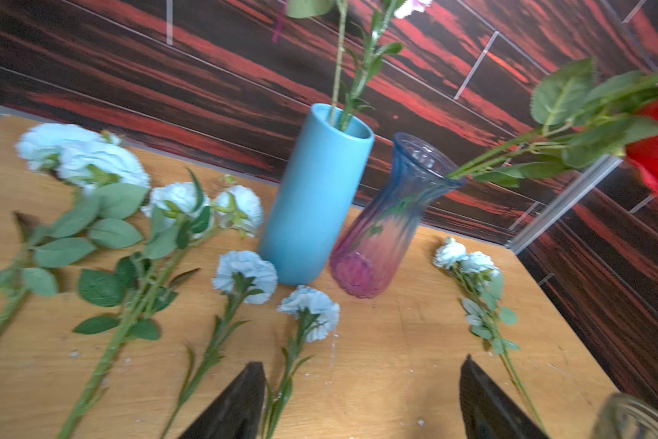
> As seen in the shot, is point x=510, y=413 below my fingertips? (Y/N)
Y.
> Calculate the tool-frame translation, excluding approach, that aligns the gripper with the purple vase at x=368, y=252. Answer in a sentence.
Go 1.8 cm to the right and 10.0 cm down.
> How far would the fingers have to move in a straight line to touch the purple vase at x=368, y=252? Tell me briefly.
Looks like 25.9 cm.
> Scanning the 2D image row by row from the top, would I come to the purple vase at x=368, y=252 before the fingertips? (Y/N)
Y.
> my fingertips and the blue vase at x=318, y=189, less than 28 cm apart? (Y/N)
Y
